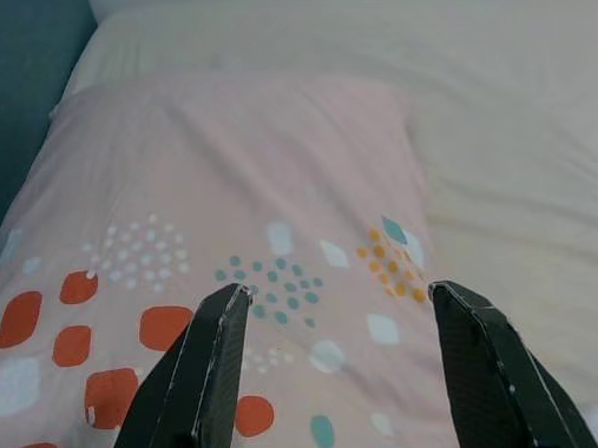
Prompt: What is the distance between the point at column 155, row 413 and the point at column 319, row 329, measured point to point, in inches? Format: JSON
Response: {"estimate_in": 8}

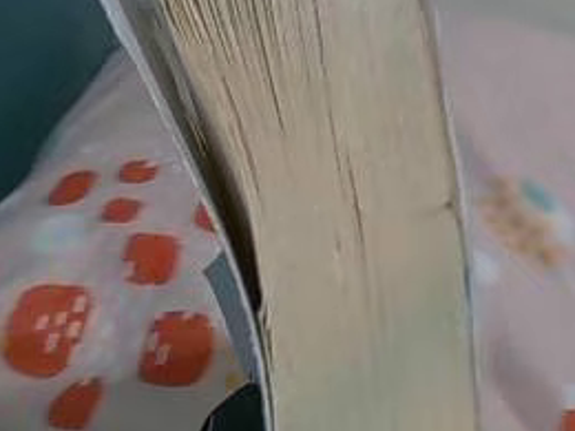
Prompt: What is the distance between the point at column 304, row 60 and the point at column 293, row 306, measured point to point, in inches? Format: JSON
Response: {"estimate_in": 1}

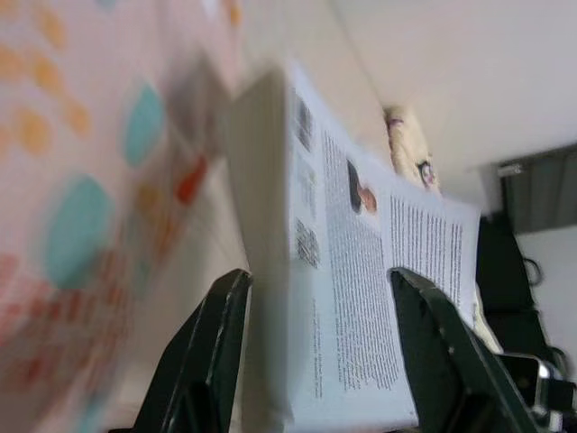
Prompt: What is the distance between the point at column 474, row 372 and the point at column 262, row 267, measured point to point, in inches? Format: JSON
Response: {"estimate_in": 3}

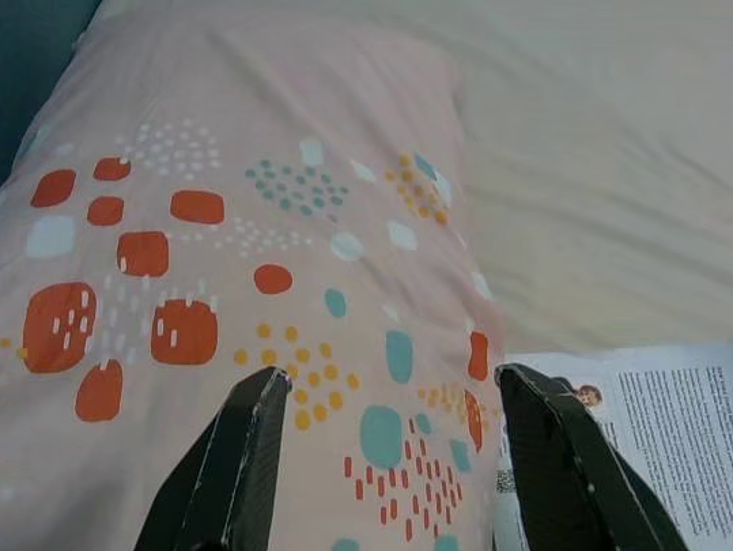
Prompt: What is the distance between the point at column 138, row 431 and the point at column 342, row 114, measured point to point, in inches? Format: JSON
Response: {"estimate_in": 10}

